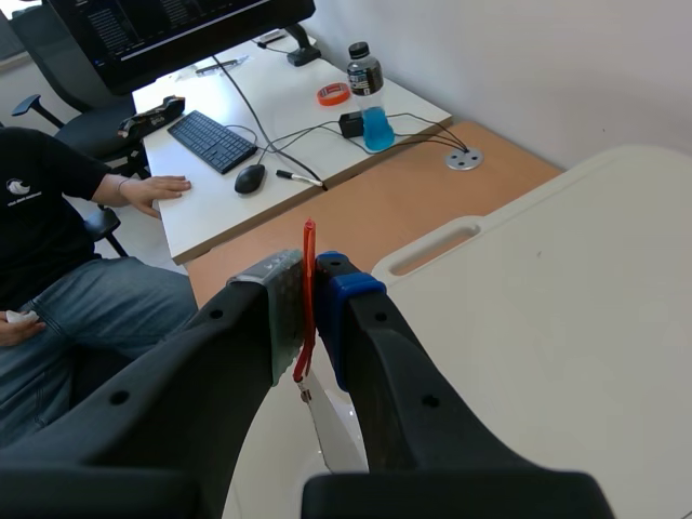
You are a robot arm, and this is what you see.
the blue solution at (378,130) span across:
6.1 centimeters
